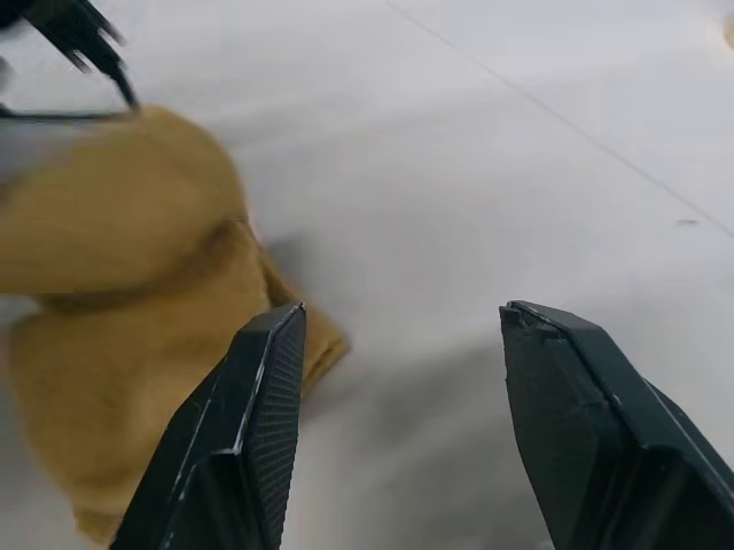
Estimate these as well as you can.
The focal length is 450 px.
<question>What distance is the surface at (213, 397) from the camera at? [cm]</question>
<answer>6.7</answer>
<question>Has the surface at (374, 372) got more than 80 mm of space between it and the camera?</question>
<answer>yep</answer>
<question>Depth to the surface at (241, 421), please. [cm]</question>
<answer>6.3</answer>
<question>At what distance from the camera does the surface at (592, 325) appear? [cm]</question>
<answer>7.7</answer>
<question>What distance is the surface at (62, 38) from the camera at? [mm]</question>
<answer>173</answer>
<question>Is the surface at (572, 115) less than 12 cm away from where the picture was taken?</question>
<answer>nope</answer>
